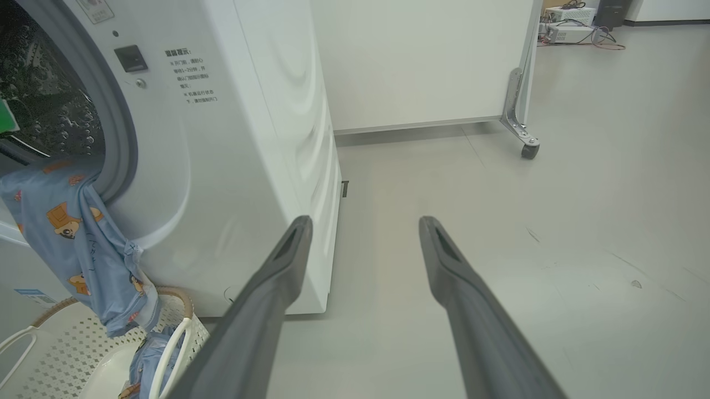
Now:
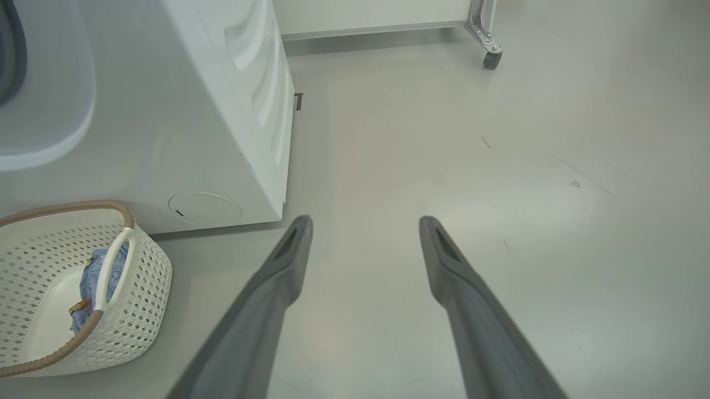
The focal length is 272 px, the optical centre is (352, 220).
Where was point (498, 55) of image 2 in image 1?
[536, 147]
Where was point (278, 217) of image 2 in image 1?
[322, 308]
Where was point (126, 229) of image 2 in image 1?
[186, 320]
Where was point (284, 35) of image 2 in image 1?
[336, 131]
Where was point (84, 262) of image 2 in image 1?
[136, 341]
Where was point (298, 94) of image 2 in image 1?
[345, 181]
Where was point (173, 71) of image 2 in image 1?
[253, 193]
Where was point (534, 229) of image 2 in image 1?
[597, 336]
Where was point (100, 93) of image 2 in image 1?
[189, 207]
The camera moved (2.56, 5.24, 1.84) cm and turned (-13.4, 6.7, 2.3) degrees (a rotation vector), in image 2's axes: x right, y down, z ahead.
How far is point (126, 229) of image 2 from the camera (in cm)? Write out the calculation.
In image 1: (186, 320)
Lens distortion: small
Without the rotation = (186, 320) rotated by (13.4, -6.7, -2.3) degrees = (154, 265)
Disparity in y = 265 - 229 = 36 px
Pixels from centre = 265 - 220 = 45 px
Depth = (focal length * move down - pixels from centre * move ahead) / disparity = (272 * 5.24 - 45 * 1.84) / 36 = (1425.28 - 82.8) / 36 = 1342.48 / 36 = 37.3 cm
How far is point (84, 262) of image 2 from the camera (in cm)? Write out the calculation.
In image 1: (136, 341)
Lens distortion: too large to triangulate
Estimated depth ≈ 49.7 cm
